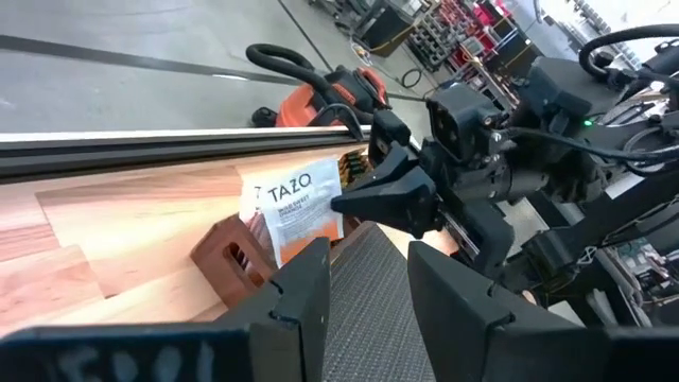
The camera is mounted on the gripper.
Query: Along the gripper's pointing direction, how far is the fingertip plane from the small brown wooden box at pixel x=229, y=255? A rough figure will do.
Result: 14 centimetres
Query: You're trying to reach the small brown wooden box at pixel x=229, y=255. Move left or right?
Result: Left
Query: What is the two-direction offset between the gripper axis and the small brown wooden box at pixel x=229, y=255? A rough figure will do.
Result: Left: 10 centimetres, down: 8 centimetres
